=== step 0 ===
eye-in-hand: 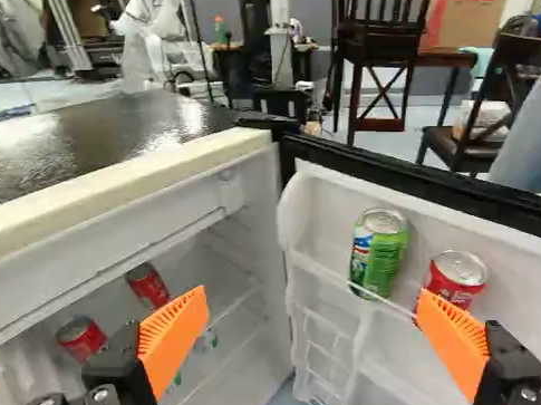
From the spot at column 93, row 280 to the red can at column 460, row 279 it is 0.470 meters.
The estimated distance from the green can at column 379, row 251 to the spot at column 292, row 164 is 0.190 meters.
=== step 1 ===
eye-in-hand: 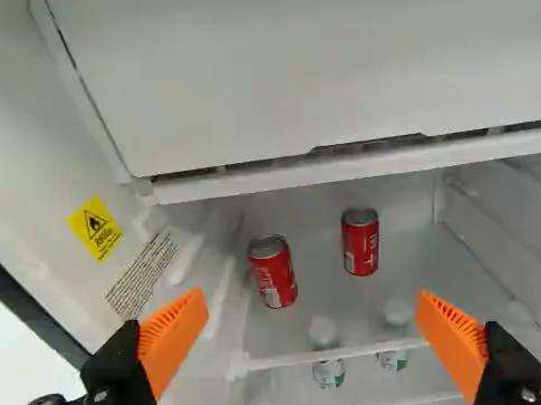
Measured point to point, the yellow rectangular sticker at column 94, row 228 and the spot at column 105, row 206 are 0.018 meters apart.
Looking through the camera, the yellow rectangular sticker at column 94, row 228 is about 0.180 meters away.
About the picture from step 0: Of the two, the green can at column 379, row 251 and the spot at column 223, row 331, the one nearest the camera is the green can at column 379, row 251.
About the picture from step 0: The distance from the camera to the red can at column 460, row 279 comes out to 0.243 meters.
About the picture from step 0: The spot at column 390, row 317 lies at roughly 0.343 meters from the camera.
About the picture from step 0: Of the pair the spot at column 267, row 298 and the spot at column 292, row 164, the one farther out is the spot at column 267, row 298.
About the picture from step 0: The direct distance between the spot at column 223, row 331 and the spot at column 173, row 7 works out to 2.260 meters.
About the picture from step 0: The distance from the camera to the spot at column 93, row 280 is 0.402 meters.
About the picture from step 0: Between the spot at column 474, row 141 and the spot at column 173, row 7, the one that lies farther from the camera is the spot at column 173, row 7.
